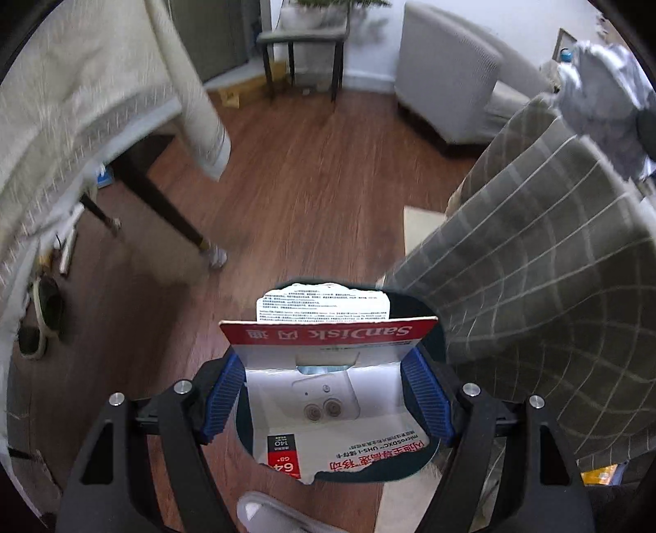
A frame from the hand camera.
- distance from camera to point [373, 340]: 0.089 m
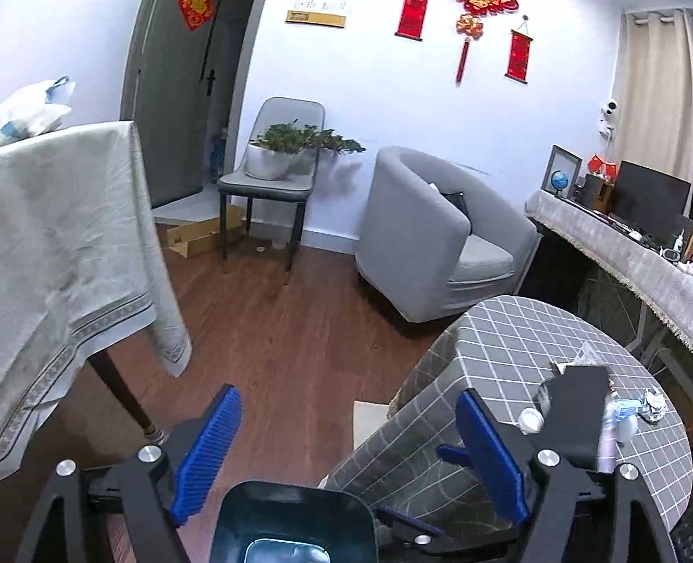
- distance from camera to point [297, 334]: 1.150 m
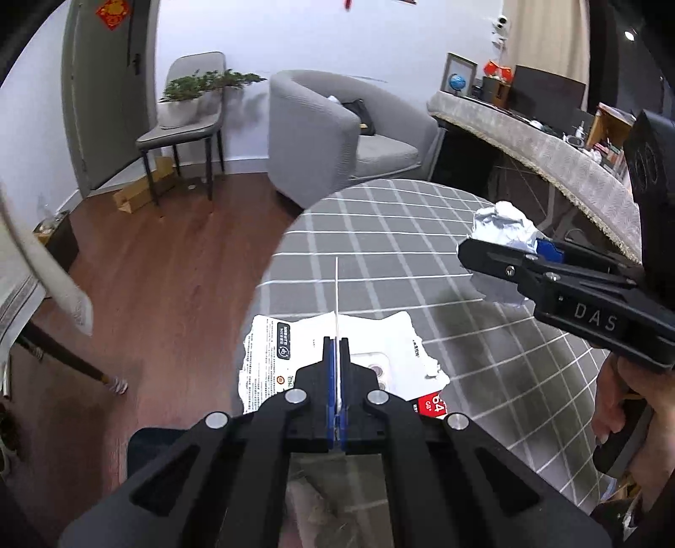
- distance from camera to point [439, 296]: 0.208 m
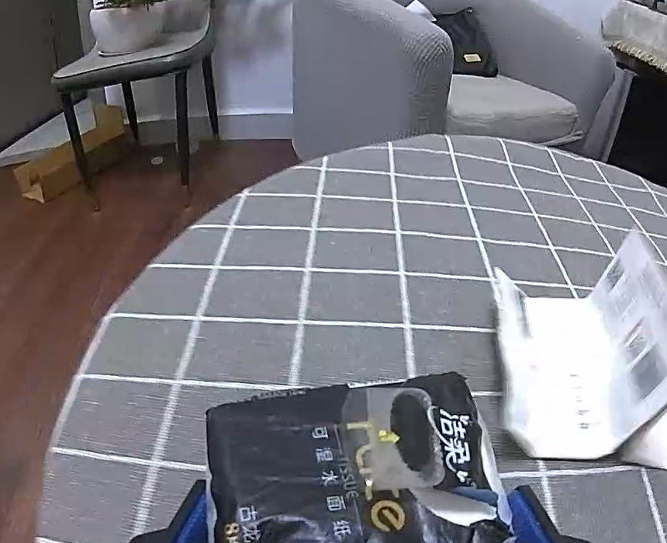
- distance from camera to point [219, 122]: 1.611 m
